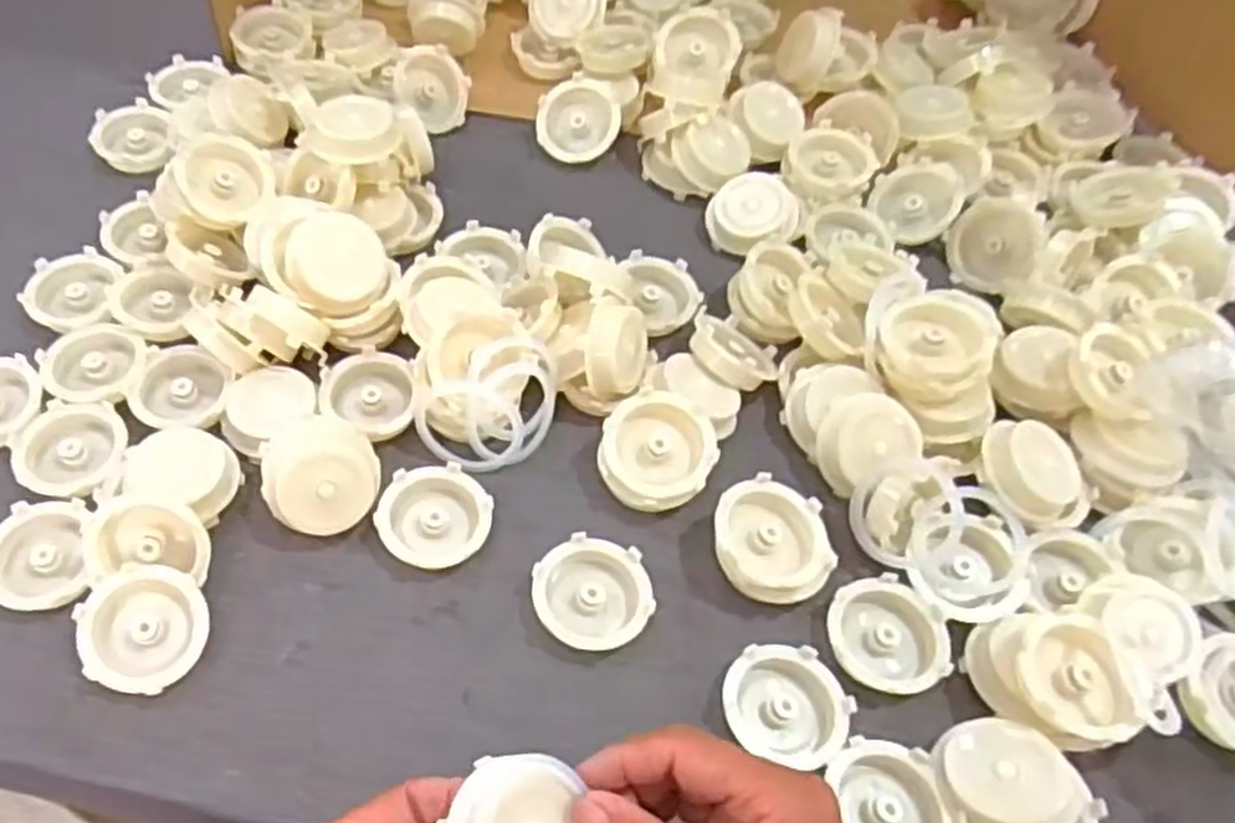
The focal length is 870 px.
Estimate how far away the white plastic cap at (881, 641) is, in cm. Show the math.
Edges: (827, 634), (949, 634)
Physical size ≈ 6.1 cm
Size in the image = 949 − 827 = 122 px
Depth = focal length × physical size ÷ size in the image = 870 × 6.1 ÷ 122 = 43.5 cm
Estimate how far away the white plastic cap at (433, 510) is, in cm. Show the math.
Edges: (372, 516), (492, 516)
Physical size ≈ 6.4 cm
Size in the image = 492 − 372 = 120 px
Depth = focal length × physical size ÷ size in the image = 870 × 6.4 ÷ 120 = 46.4 cm
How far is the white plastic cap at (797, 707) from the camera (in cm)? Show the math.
Edges: (722, 707), (857, 707)
Physical size ≈ 6.5 cm
Size in the image = 857 − 722 = 135 px
Depth = focal length × physical size ÷ size in the image = 870 × 6.5 ÷ 135 = 41.9 cm
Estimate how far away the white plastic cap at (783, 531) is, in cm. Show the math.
Edges: (768, 473), (769, 604)
Physical size ≈ 6.8 cm
Size in the image = √((769 − 768)² + (604 − 473)²) = 131 px
Depth = focal length × physical size ÷ size in the image = 870 × 6.8 ÷ 131 = 45.2 cm
